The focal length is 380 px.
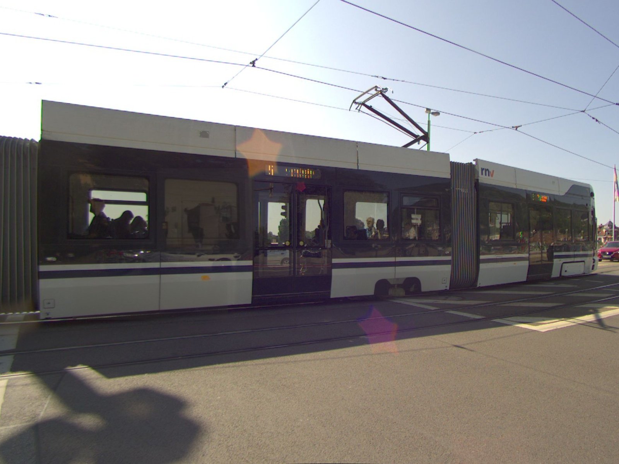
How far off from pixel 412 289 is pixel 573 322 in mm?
4225

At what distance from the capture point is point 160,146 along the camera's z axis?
7020 millimetres

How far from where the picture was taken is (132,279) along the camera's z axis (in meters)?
6.59

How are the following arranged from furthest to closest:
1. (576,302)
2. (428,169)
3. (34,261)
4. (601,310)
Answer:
(428,169)
(576,302)
(601,310)
(34,261)

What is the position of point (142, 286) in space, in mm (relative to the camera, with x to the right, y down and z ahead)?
(-2912, 922, 6893)

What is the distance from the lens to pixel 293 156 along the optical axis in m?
8.04

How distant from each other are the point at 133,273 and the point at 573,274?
14199 millimetres

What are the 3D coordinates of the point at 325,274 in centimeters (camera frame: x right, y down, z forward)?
(35, 89, 832)

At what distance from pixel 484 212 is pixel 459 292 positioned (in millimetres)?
2386

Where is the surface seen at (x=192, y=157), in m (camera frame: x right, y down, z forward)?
(-2.14, -1.32, 7.21)

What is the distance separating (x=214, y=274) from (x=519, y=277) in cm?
952

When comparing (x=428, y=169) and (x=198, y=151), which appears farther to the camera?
(x=428, y=169)

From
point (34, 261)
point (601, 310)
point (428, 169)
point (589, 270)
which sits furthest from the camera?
point (589, 270)

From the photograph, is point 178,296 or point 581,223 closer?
point 178,296

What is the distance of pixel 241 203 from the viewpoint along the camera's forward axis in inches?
384

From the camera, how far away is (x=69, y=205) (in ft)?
21.6

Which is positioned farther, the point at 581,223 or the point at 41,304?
the point at 581,223

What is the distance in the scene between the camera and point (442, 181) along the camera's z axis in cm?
961

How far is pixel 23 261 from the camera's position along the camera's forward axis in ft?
21.0

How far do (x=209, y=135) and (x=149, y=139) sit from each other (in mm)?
1049

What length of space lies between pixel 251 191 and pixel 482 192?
6344 mm

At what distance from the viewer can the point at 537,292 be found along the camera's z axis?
9571 mm

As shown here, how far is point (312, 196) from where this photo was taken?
820 cm
